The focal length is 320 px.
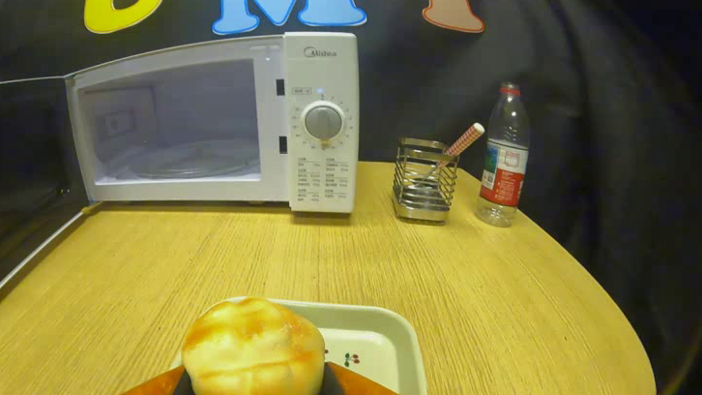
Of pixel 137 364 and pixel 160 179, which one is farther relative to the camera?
pixel 160 179

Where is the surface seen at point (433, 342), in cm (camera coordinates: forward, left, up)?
(20.5, -6.7, -11.4)

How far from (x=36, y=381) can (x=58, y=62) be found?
926mm

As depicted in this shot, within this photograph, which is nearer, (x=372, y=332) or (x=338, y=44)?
(x=372, y=332)

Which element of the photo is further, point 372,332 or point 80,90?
point 80,90

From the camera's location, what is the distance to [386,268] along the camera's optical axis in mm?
298

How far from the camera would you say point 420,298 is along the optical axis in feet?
0.838

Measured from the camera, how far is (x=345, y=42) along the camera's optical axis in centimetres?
29.0

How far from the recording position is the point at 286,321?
0.122m

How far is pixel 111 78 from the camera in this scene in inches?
10.61

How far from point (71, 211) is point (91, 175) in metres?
0.065

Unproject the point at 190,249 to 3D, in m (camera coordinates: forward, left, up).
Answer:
(0.289, 0.163, -0.058)

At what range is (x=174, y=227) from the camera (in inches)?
13.03

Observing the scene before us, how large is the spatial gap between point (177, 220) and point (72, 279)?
0.158 metres

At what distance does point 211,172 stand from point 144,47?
20.36 inches

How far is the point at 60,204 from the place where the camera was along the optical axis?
0.279 m

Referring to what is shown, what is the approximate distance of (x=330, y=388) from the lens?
0.364ft

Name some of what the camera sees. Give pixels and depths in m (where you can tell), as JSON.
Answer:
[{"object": "wire holder", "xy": [423, 181]}, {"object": "round golden bun", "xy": [254, 363], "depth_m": 0.102}, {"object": "striped straw", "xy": [462, 141], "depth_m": 0.343}, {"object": "clear plastic water bottle", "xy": [504, 157]}, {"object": "wooden table", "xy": [173, 263], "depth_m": 0.260}, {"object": "pale square plate", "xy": [380, 346], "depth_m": 0.186}]
